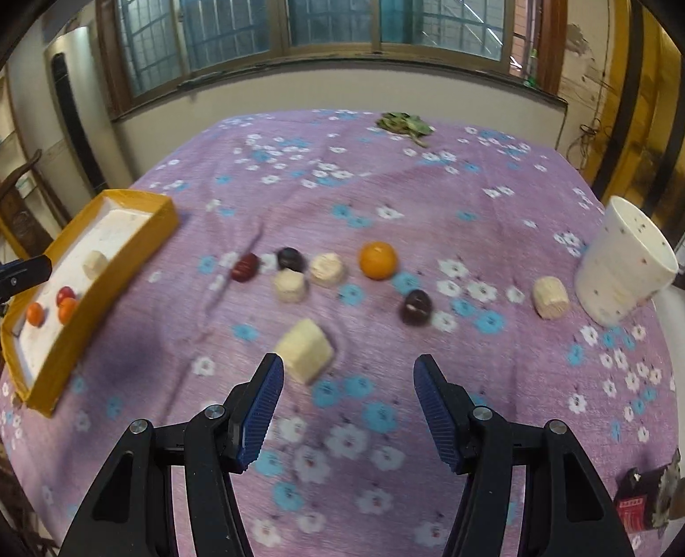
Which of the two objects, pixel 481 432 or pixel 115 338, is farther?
pixel 115 338

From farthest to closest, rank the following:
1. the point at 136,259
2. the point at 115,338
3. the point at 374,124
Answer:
the point at 374,124
the point at 136,259
the point at 115,338

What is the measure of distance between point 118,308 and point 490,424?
32.8 cm

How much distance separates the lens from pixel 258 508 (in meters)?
0.116

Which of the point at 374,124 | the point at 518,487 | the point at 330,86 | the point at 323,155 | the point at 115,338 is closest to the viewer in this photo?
the point at 518,487

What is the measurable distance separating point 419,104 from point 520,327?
1.162 metres

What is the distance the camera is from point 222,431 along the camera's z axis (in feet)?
0.219

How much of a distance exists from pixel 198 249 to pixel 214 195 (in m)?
0.113

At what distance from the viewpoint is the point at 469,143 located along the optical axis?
1.427ft

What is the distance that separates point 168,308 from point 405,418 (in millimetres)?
221

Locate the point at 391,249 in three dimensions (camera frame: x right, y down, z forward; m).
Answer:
(0.039, -0.023, 0.217)

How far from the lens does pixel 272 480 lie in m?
0.129

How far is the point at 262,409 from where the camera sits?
0.085m

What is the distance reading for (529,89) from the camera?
0.762m

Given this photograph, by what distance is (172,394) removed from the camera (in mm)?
165

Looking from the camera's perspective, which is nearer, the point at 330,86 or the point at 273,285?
the point at 273,285

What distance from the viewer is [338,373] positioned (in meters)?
0.177

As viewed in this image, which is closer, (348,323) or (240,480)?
(240,480)

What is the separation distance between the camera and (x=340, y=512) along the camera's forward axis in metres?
0.116

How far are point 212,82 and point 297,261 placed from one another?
1.466 m

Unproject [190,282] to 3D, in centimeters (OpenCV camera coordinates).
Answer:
(-14.9, 0.3, 23.8)

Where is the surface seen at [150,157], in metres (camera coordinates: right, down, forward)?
(-1.366, -0.878, 1.456)

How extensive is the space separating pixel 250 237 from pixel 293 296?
100mm
